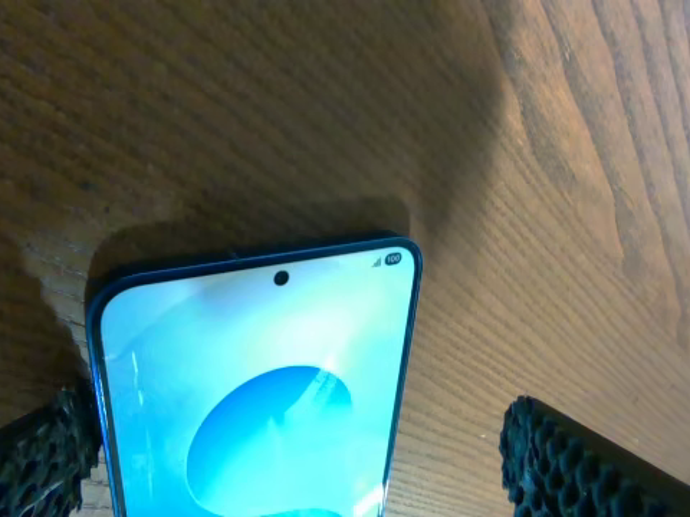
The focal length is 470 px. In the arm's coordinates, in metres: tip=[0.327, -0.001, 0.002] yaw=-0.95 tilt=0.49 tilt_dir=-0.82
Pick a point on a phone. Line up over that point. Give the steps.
Phone: pixel (250, 345)
Going straight down, the gripper lands at: (267, 390)
Gap right in the picture: about -0.004 m
Gap up in the picture: about 0.014 m
Picture right, in the arm's axes = (cos(yaw), sin(yaw)) = (cos(-0.95), sin(-0.95)) = (0.582, -0.813)
Picture up, in the arm's axes = (-sin(yaw), cos(yaw)) = (0.813, 0.582)
Move = gap right * picture right + gap up * picture up = -0.004 * (0.582, -0.813) + 0.014 * (0.813, 0.582) = (0.009, 0.011) m
Goal = tip + move = (0.327, -0.001) + (0.009, 0.011) = (0.336, 0.010) m
Length of the move = sqrt(0.009^2 + 0.011^2) = 0.014 m
Lined up to begin with (within 0.02 m)? 0.014 < 0.02, so yes
